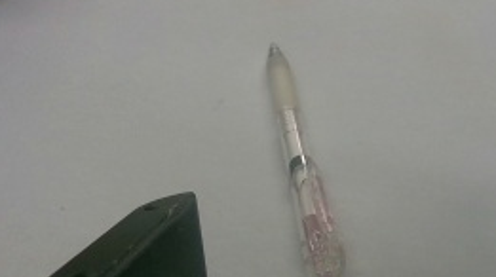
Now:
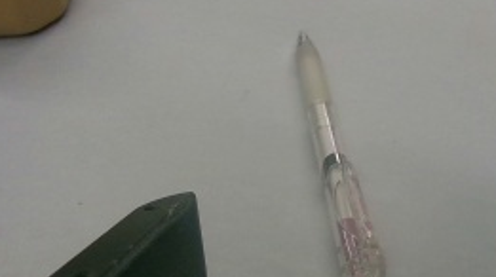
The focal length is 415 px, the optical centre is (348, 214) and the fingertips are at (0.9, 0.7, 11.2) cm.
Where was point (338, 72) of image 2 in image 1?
[306, 80]
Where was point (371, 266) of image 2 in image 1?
[331, 258]
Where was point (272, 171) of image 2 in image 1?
[243, 174]
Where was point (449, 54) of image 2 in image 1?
[415, 59]
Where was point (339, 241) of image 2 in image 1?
[303, 236]
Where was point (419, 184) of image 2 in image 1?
[381, 182]
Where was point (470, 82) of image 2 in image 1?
[435, 86]
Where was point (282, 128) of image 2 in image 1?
[253, 132]
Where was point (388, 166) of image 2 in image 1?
[352, 166]
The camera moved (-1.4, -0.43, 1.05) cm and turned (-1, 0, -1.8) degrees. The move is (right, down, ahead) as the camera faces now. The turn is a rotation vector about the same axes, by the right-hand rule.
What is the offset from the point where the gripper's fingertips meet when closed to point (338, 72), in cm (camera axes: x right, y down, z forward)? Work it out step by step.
In image 1: (306, 80)
Lens distortion: small
Without the rotation = (306, 80) rotated by (1, 0, 1.8) degrees = (310, 71)
Parallax in x = 310 - 338 = -28 px
Pixels from centre = 310 - 348 = -38 px
Depth = (focal length · move right - pixels from centre · move ahead) / parallax = (415 · (-1.4) - (-38) · 1.05) / (-28) = (-581 - (-39.9)) / (-28) = -541.1 / (-28) = 19.3 cm
Right of the camera = (x - centre x) · depth / focal length = (338 - 348) · 19.3 / 415 = -0.5 cm
Down from the camera = (y - centre y) · depth / focal length = (72 - 214) · 19.3 / 415 = -6.6 cm
Offset = (right, down, depth) - fingertips = (-0.5, -6.6, 19.3) - (0.9, 0.7, 11.2) = (-1.4, -7.3, 8.1) cm
Between the fingers? no
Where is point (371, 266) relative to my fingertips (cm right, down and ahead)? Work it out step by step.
In image 1: (331, 258)
Lens distortion: small
Without the rotation = (331, 258) rotated by (1, 0, 1.8) degrees = (330, 250)
Parallax in x = 330 - 371 = -41 px
Pixels from centre = 330 - 348 = -18 px
Depth = (focal length · move right - pixels from centre · move ahead) / parallax = (415 · (-1.4) - (-18) · 1.05) / (-41) = (-581 - (-18.9)) / (-41) = -562.1 / (-41) = 13.7 cm
Right of the camera = (x - centre x) · depth / focal length = (371 - 348) · 13.7 / 415 = 0.8 cm
Down from the camera = (y - centre y) · depth / focal length = (266 - 214) · 13.7 / 415 = 1.7 cm
Offset = (right, down, depth) - fingertips = (0.8, 1.7, 13.7) - (0.9, 0.7, 11.2) = (-0.1, 1.0, 2.5) cm
Between the fingers? no
